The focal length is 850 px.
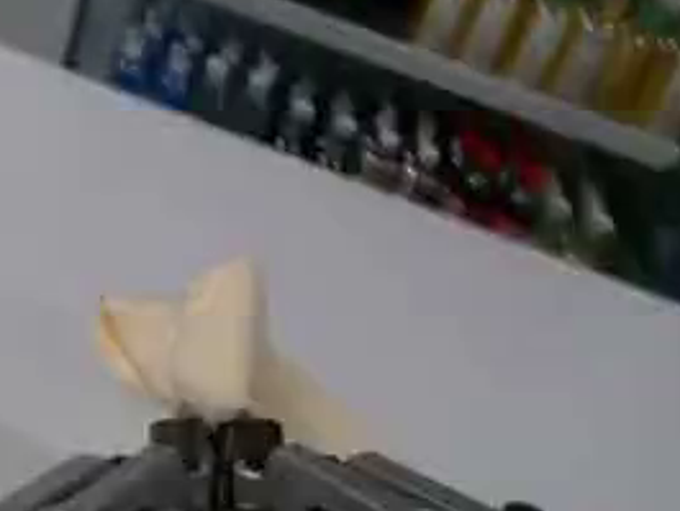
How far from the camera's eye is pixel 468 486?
1.257 ft

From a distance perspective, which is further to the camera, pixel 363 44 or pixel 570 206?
pixel 570 206

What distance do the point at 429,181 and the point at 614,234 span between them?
1.002 feet

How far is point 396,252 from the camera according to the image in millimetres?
550

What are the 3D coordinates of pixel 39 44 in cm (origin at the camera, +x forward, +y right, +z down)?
(196.8, -73.3, -51.8)

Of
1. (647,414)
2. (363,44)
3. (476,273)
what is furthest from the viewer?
(363,44)

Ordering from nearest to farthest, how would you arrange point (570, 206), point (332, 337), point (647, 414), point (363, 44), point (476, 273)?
point (332, 337) < point (647, 414) < point (476, 273) < point (363, 44) < point (570, 206)

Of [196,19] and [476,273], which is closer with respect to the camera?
[476,273]

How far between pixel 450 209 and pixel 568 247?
203 millimetres

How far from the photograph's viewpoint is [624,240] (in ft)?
4.90

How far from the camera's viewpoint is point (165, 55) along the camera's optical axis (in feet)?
4.67

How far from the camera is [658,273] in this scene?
1426mm

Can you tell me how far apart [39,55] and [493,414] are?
1.83 m

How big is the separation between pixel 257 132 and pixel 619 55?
0.55 m

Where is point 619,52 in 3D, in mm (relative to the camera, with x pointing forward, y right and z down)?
(1343, 401, -301)

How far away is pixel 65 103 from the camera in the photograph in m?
0.54

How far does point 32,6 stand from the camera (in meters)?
1.93

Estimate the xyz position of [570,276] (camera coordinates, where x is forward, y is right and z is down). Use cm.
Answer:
(62.6, 15.3, 1.3)

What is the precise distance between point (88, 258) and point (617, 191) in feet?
4.19

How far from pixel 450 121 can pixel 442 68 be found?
221mm

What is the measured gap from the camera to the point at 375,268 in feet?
1.70

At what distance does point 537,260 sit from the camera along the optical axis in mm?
625

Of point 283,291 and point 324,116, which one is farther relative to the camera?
point 324,116
